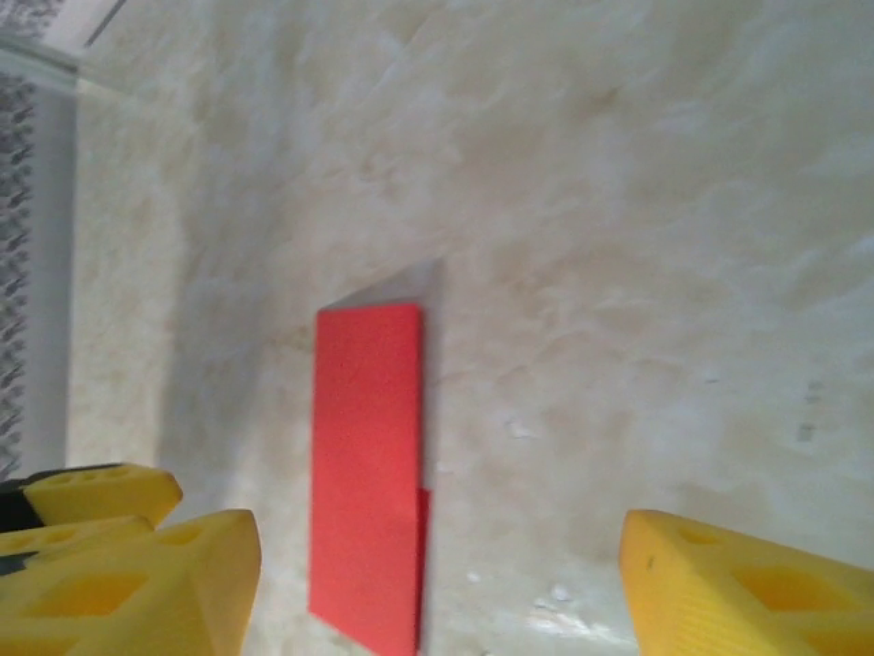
**Question:** Which way must you shift to be aligned with the red paper at pixel x=369, y=520: left or right?
Options: right | left
**Answer:** left

**Question:** How far does the arm still need to advance before the fingertips are even with the red paper at pixel x=369, y=520?
Options: 167 mm | 358 mm
**Answer:** 167 mm

